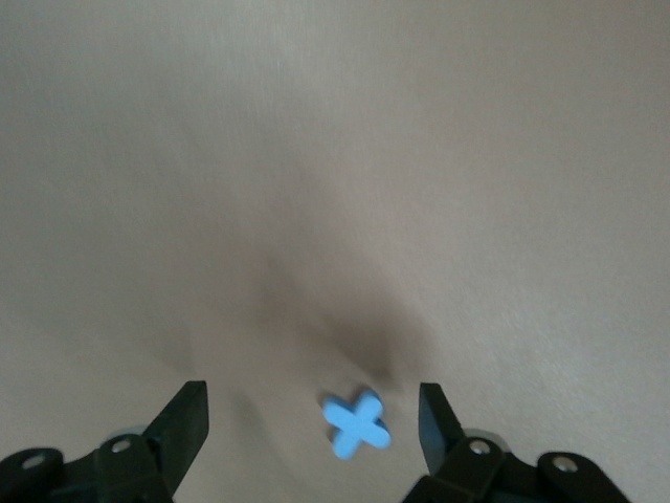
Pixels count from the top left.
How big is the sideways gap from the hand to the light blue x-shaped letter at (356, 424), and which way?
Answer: Right: 1.8 centimeters
